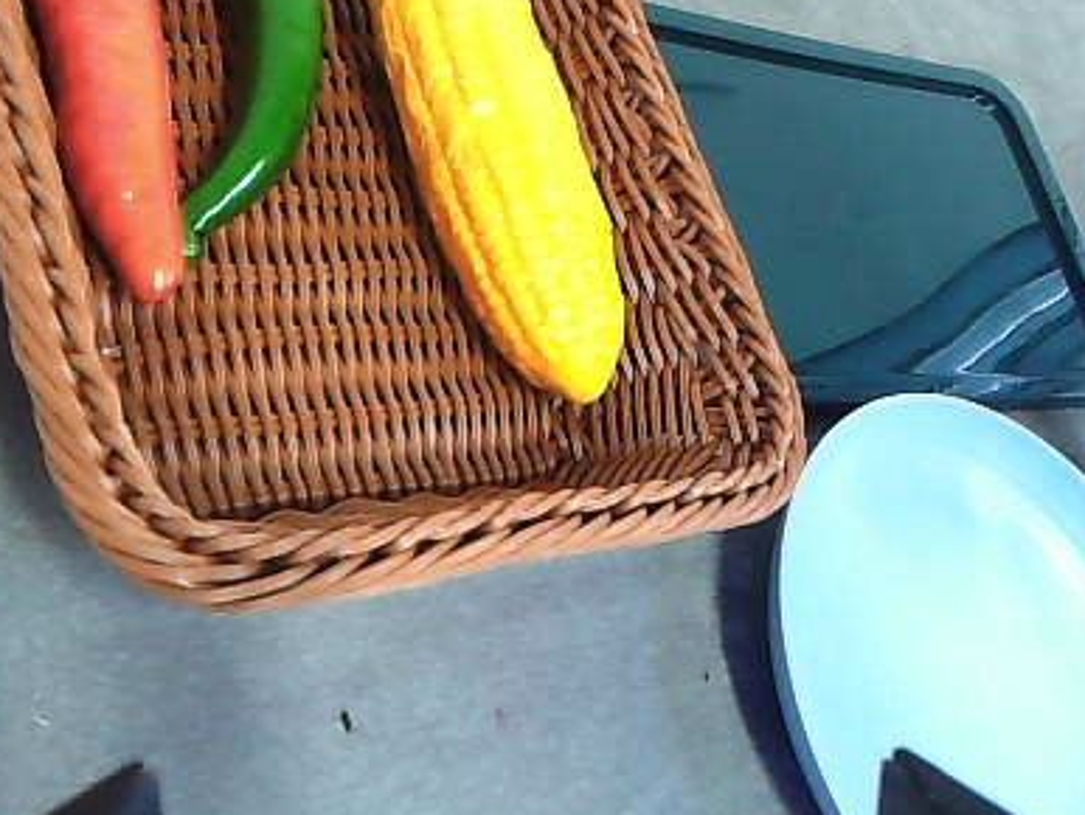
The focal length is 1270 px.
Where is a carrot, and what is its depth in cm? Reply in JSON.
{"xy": [85, 21], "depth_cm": 30.2}
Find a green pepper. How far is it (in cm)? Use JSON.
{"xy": [254, 9], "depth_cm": 34.2}
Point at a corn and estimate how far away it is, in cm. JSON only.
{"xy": [496, 153], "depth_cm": 34.1}
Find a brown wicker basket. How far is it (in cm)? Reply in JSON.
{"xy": [451, 501], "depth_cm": 29.5}
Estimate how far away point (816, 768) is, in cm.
36.7
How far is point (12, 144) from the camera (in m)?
0.25
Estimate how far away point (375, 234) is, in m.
0.36
